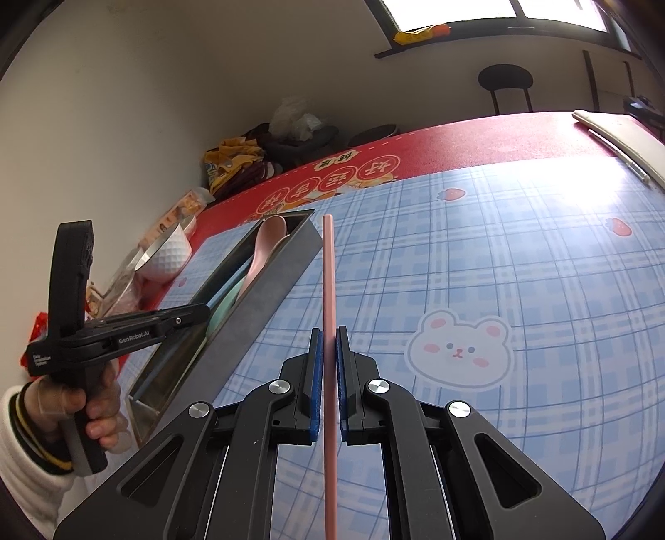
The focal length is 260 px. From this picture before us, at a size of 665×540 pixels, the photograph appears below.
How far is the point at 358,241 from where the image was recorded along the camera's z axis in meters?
0.253

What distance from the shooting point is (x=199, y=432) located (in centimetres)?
5.5

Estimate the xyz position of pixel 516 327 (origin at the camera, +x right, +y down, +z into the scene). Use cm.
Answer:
(11.3, 3.0, 12.1)

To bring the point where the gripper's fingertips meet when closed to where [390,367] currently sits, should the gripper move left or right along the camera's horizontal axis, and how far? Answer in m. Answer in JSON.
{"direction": "right", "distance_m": 0.037}

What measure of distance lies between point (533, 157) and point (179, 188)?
1.085 m

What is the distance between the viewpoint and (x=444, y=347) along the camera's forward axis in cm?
13.9

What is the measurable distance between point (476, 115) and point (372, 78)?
0.481 meters

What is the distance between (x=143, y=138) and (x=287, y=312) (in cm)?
100.8

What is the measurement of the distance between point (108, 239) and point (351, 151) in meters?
0.803

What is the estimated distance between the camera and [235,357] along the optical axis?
0.679 ft

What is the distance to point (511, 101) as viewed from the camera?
67.1cm

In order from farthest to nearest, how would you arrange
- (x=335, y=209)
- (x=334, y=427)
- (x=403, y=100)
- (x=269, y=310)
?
(x=403, y=100) → (x=335, y=209) → (x=269, y=310) → (x=334, y=427)

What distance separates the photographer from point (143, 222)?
2.414ft

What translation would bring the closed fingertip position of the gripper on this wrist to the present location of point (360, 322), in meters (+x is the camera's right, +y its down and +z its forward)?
(0.022, -0.003, 0.055)

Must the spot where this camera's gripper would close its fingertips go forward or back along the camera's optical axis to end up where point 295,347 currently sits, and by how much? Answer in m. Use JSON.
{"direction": "forward", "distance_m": 0.067}

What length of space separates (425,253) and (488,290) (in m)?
0.064

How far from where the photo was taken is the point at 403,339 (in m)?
0.157

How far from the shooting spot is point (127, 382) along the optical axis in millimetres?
291

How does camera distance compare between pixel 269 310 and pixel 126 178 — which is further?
pixel 126 178

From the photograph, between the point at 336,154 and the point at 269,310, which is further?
the point at 336,154

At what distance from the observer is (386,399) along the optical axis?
70mm

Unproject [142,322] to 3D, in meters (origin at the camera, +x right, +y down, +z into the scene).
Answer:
(-0.128, 0.032, 0.143)

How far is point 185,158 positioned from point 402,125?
3.143ft

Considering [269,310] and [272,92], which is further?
[272,92]

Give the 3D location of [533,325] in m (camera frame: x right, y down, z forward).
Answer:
(0.122, 0.029, 0.115)

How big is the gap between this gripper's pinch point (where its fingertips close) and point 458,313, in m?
0.086

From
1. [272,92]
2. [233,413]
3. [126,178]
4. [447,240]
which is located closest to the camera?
[233,413]
